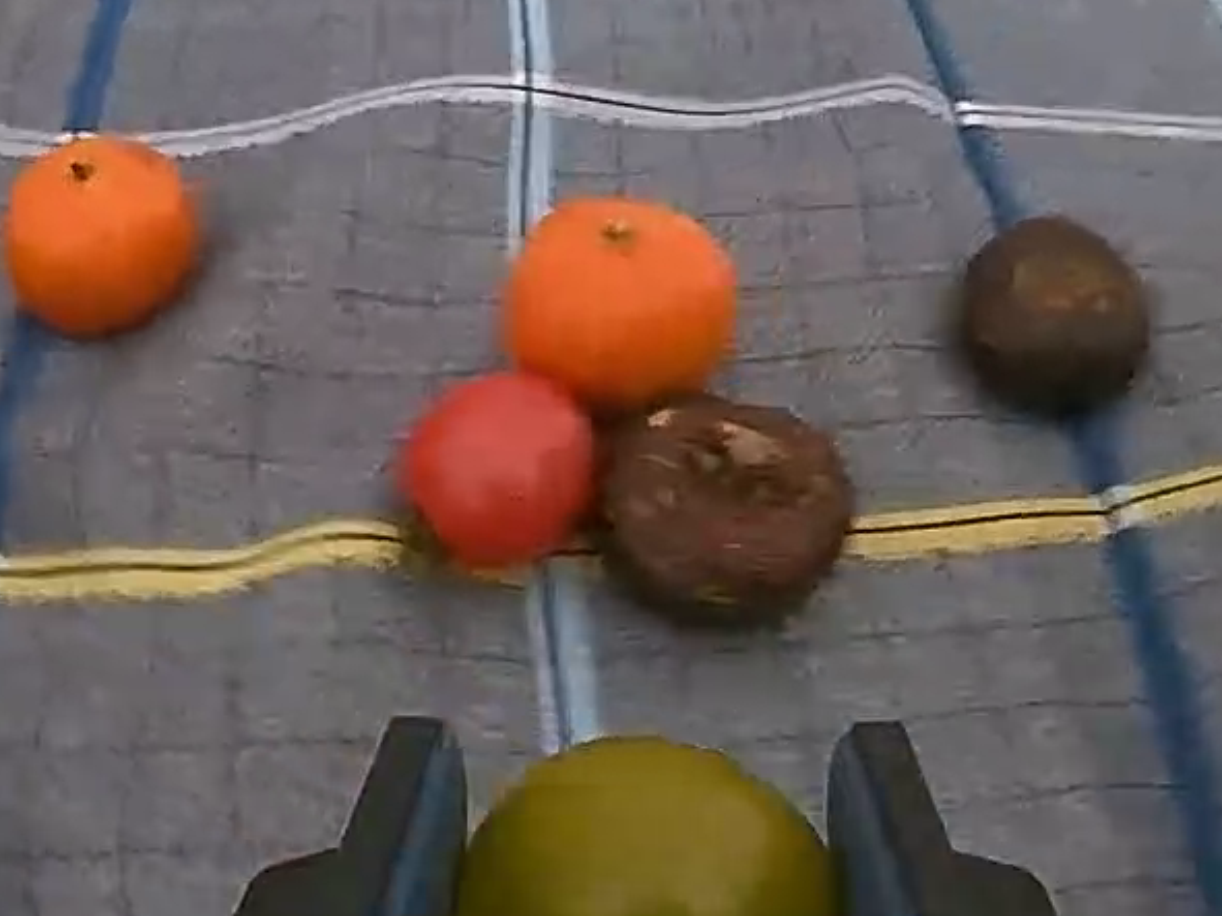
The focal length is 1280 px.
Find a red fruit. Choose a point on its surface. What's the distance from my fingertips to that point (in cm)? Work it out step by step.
Where the fingertips would meet: at (646, 765), depth ≈ 13.1 cm
Red fruit: at (503, 460), depth ≈ 19.2 cm
Forward = object depth - fingertip depth = 19.2 - 13.1 = 6.1 cm
Right of the fingertips ≈ -2.2 cm
Down from the fingertips ≈ -3.1 cm
Straight-line distance = sqrt(forward^2 + right^2 + down^2) = sqrt(6.1^2 + (-2.2)^2 + (-3.1)^2) = 7.2 cm
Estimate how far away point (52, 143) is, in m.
0.26
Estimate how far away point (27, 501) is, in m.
0.21
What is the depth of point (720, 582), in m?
0.19
